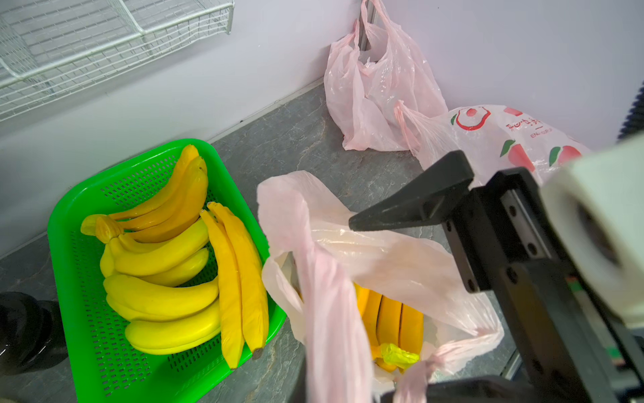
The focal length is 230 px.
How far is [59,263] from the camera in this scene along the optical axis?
0.321 meters

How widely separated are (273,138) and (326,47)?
296mm

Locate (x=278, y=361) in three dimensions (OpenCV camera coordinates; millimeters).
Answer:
(-15, 48, 71)

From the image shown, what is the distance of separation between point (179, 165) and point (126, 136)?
0.151 meters

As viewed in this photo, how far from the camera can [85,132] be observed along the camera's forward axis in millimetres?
404

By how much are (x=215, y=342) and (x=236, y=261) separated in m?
0.140

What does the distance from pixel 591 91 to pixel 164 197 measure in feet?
2.671

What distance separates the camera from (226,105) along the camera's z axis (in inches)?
21.73

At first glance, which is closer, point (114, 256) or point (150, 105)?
point (114, 256)

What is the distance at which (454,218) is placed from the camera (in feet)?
0.443

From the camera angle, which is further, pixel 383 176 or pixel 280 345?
pixel 383 176

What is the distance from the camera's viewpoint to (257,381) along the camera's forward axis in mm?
63

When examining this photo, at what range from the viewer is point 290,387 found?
357 mm

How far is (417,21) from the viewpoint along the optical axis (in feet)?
1.860

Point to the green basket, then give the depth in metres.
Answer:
[69,227], 0.360 metres

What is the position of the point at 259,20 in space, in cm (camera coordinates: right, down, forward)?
(-13.8, -35.1, 47.7)

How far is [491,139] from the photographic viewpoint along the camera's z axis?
1.329ft

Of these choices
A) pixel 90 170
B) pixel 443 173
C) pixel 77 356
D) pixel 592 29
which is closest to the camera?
pixel 443 173
